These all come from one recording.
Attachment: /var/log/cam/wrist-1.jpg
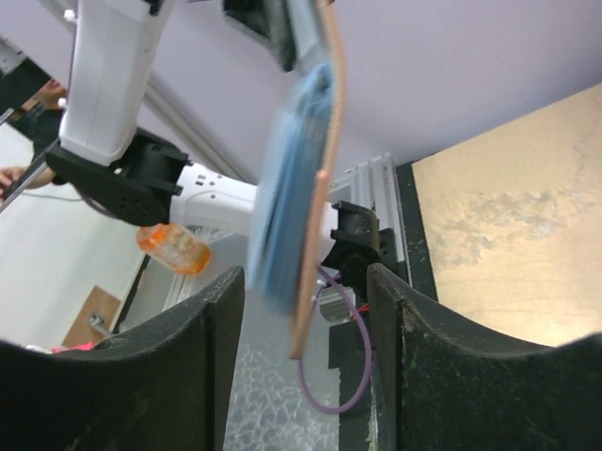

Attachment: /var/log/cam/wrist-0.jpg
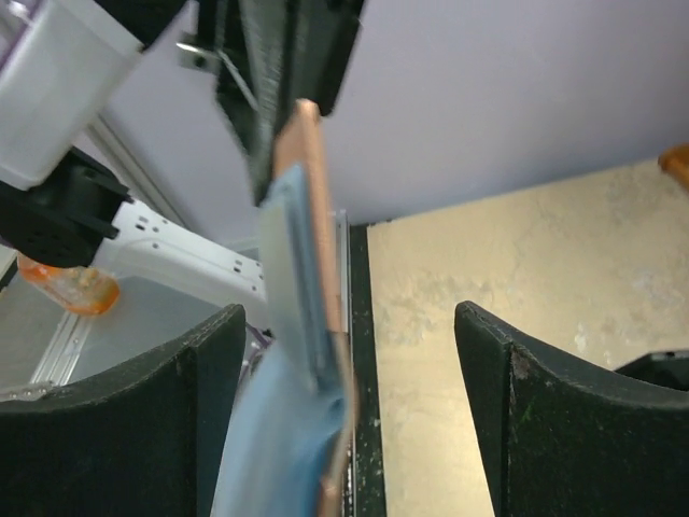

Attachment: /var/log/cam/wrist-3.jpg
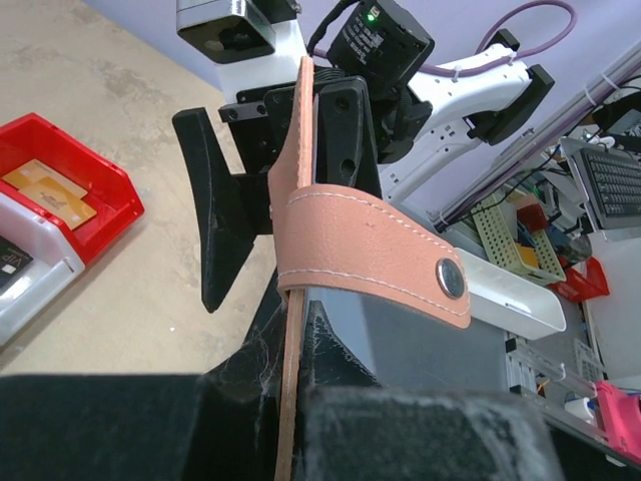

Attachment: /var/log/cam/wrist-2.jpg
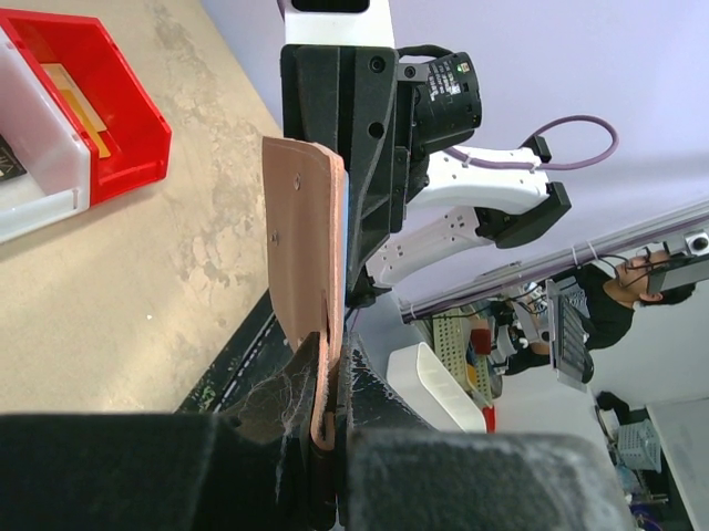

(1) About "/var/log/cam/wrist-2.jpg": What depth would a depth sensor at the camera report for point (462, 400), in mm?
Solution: 1038 mm.
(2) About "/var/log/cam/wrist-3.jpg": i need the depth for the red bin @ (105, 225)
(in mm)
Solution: 510 mm.
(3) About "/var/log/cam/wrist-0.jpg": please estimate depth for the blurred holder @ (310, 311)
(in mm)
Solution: 115 mm.
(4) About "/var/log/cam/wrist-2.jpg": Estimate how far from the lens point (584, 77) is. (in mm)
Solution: 754 mm.
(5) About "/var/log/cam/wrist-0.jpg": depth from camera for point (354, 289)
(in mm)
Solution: 677 mm.
